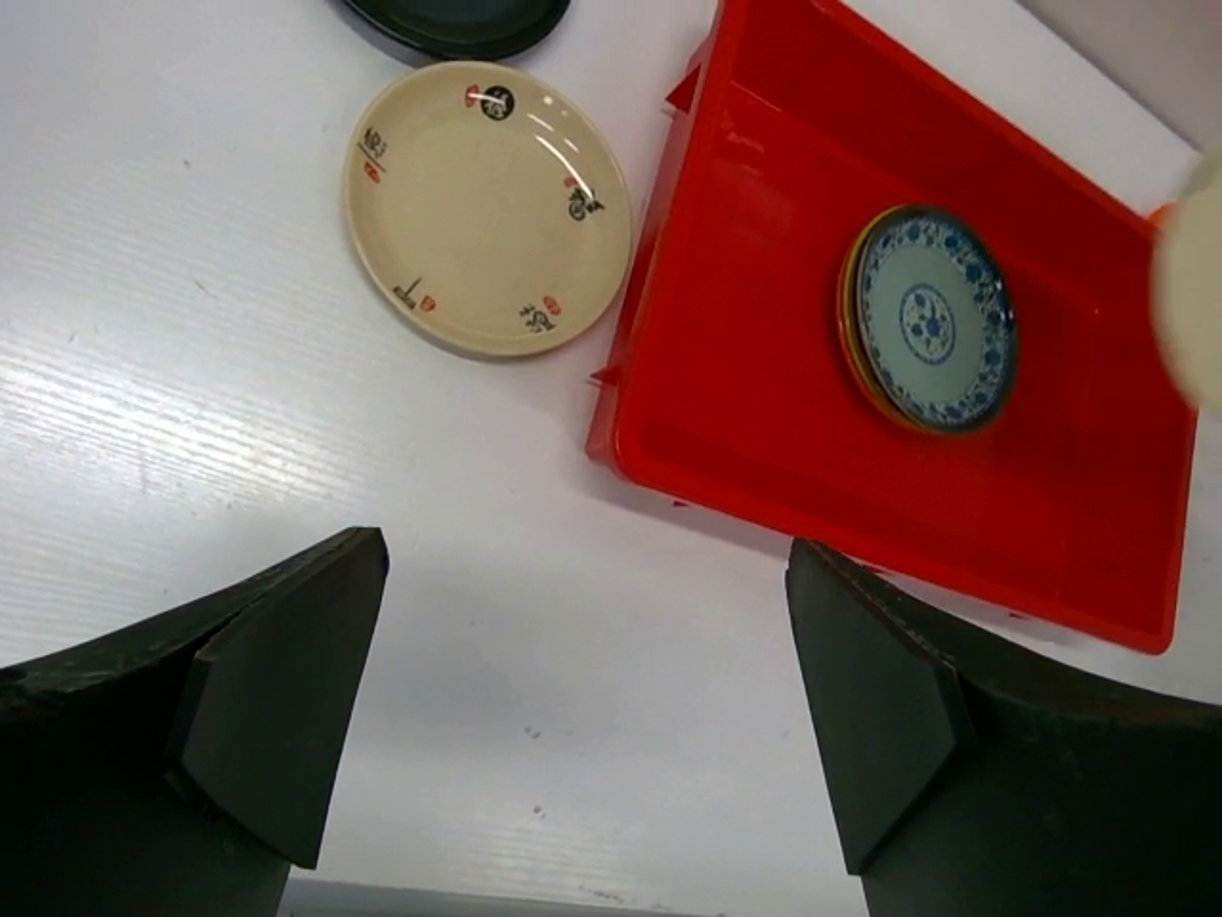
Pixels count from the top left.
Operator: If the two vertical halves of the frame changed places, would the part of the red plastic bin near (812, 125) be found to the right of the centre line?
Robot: no
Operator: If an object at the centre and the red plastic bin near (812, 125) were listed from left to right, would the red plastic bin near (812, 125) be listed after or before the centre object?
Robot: after
